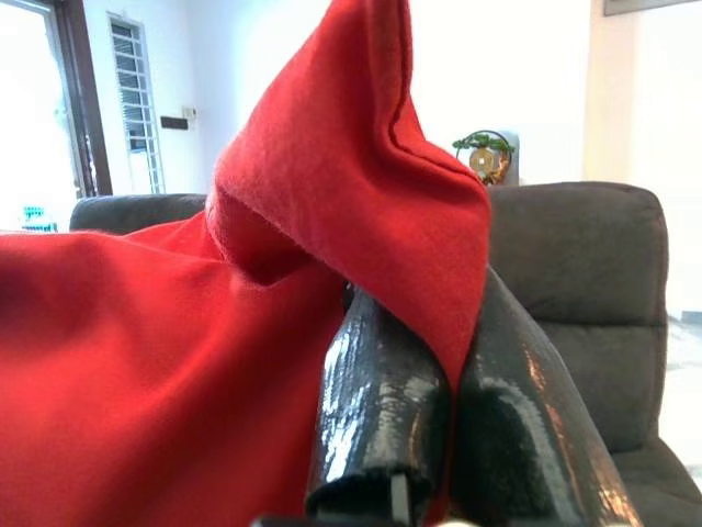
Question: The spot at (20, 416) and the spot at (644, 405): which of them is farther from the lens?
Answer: I'd go with the spot at (644, 405).

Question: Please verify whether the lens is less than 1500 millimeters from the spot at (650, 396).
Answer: Yes.

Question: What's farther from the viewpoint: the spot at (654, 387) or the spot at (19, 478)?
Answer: The spot at (654, 387), it's more distant.

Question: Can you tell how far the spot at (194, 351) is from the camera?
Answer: 92 millimeters or so.

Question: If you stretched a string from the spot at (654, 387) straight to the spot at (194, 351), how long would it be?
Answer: ~872 millimeters

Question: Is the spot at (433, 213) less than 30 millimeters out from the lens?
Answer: No.

